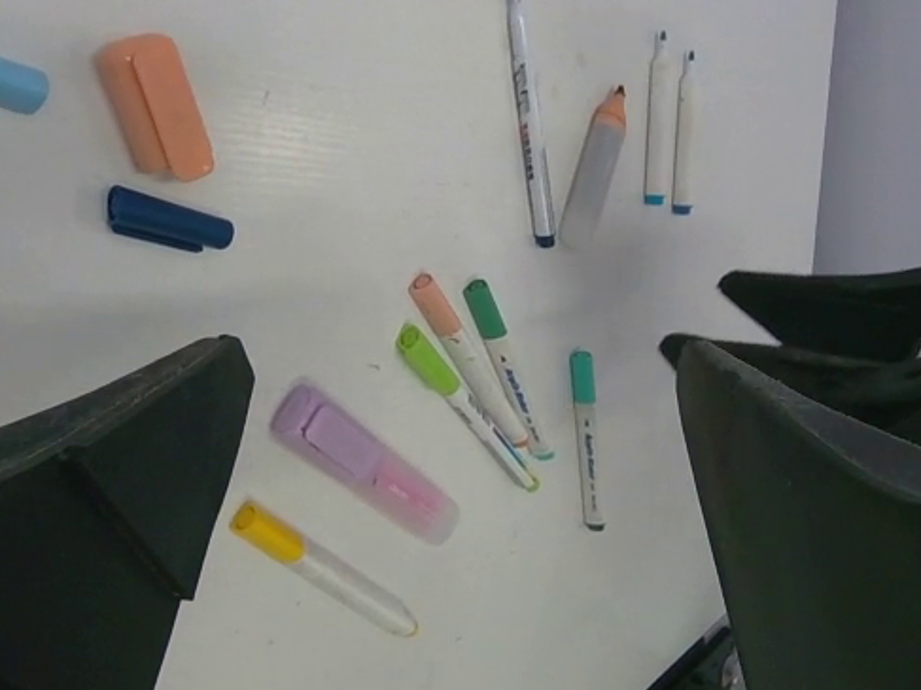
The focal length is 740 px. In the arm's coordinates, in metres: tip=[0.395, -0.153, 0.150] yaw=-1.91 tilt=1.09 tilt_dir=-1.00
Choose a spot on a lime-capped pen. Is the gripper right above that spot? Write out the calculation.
Lime-capped pen: pixel (413, 345)
Spot straight below the gripper: (144, 285)
Offset right in the picture ≈ 0.115 m
Offset up in the picture ≈ -0.038 m
Picture right, in the arm's axes = (cos(yaw), sin(yaw)) = (cos(-1.91), sin(-1.91)) = (-0.333, -0.943)
Picture up, in the arm's axes = (-sin(yaw), cos(yaw)) = (0.943, -0.333)
Move = offset right · picture right + offset up · picture up = 0.115 · (-0.333, -0.943) + (-0.038) · (0.943, -0.333) = (-0.074, -0.096) m
Goal = tip + move = (0.395, -0.153) + (-0.074, -0.096) = (0.321, -0.249) m
Distance to move = √((-0.074)² + (-0.096)²) = 0.121 m
Lined up (within 0.02 m)? 0.121 ≥ 0.02, so no
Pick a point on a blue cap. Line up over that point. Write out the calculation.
Blue cap: pixel (137, 216)
Spot straight below the gripper: (144, 285)
Offset right in the picture ≈ -0.006 m
Offset up in the picture ≈ 0.023 m
Picture right, in the arm's axes = (cos(yaw), sin(yaw)) = (cos(-1.91), sin(-1.91)) = (-0.333, -0.943)
Picture up, in the arm's axes = (-sin(yaw), cos(yaw)) = (0.943, -0.333)
Move = offset right · picture right + offset up · picture up = -0.006 · (-0.333, -0.943) + 0.023 · (0.943, -0.333) = (0.024, -0.002) m
Goal = tip + move = (0.395, -0.153) + (0.024, -0.002) = (0.419, -0.155) m
Distance to move = √(0.024² + (-0.002)²) = 0.024 m
Lined up to begin with (within 0.02 m)? 0.024 ≥ 0.02, so no
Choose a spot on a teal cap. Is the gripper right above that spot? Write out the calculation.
Teal cap: pixel (481, 303)
Spot straight below the gripper: (144, 285)
Offset right in the picture ≈ 0.161 m
Offset up in the picture ≈ -0.025 m
Picture right, in the arm's axes = (cos(yaw), sin(yaw)) = (cos(-1.91), sin(-1.91)) = (-0.333, -0.943)
Picture up, in the arm's axes = (-sin(yaw), cos(yaw)) = (0.943, -0.333)
Move = offset right · picture right + offset up · picture up = 0.161 · (-0.333, -0.943) + (-0.025) · (0.943, -0.333) = (-0.077, -0.143) m
Goal = tip + move = (0.395, -0.153) + (-0.077, -0.143) = (0.318, -0.296) m
Distance to move = √((-0.077)² + (-0.143)²) = 0.162 m
Lined up (within 0.02 m)? 0.162 ≥ 0.02, so no
